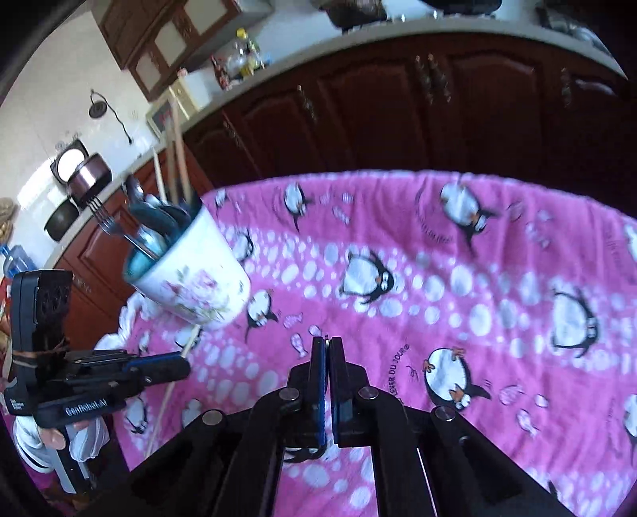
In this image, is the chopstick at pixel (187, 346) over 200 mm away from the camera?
yes
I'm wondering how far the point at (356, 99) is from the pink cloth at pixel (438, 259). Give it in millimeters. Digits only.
682
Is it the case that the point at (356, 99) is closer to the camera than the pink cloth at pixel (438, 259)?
no
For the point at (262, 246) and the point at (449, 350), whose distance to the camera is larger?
point at (262, 246)
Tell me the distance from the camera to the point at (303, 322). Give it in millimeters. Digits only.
216
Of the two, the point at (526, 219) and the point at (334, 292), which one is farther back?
point at (334, 292)
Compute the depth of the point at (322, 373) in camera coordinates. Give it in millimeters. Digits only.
93
